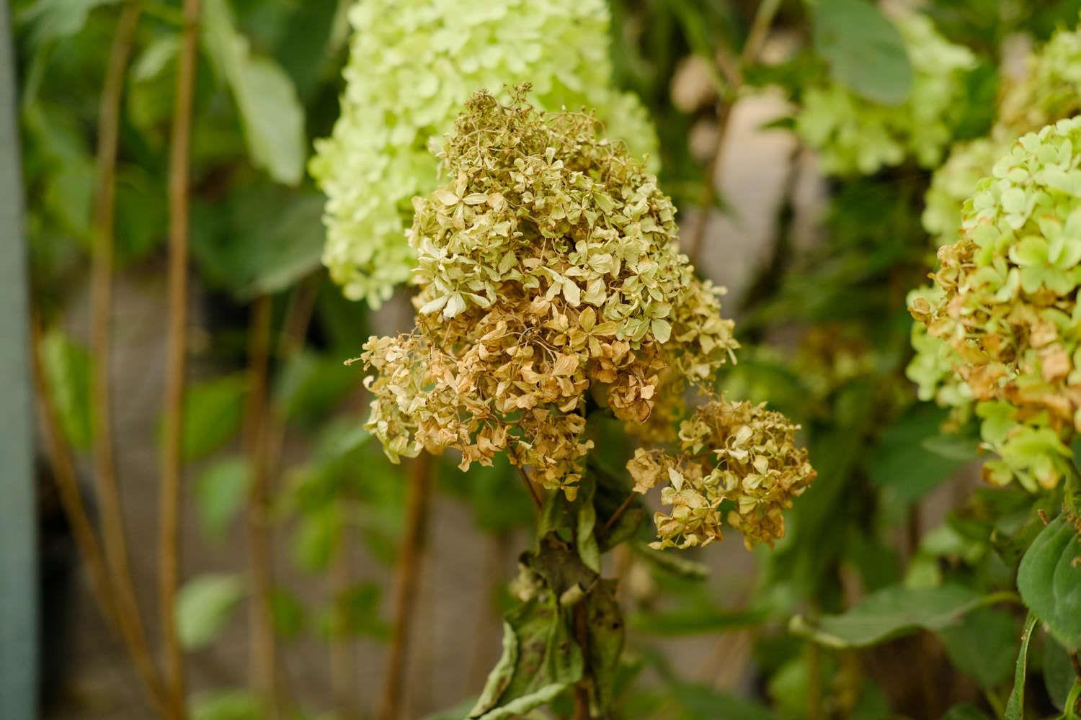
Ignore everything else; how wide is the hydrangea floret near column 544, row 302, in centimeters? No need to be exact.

16 centimeters

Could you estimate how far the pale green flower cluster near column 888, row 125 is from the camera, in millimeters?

825 millimeters

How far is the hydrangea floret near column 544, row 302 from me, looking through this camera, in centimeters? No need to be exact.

55 centimeters

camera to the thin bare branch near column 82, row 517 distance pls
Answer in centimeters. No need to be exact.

92 centimeters

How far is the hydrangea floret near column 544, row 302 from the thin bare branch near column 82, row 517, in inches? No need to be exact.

20 inches

